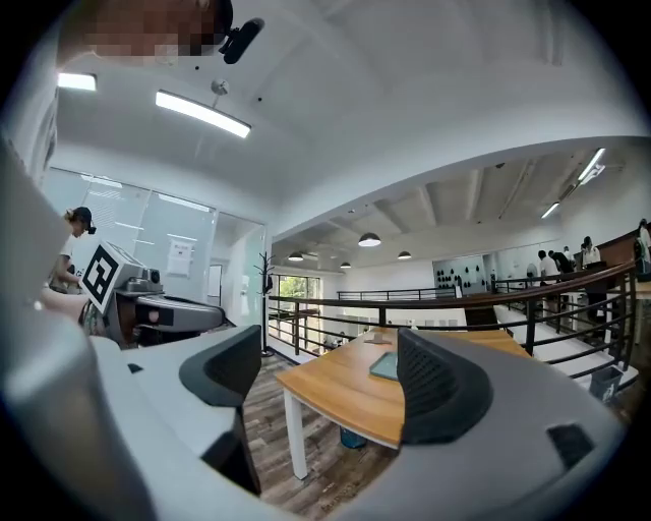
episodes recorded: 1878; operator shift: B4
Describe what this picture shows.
A wide-angle view of a bright indoor space with a wooden table, dark railings, glass panels and several people, with gripper fingers in the foreground.
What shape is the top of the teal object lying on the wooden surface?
Roughly rectangular
Is the table at pixel column 336, row 391 farther from the camera than the tray at pixel column 383, row 365, or is it the other way around?
The tray is further away.
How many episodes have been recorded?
1878 episodes
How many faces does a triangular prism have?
A triangular prism has five faces.
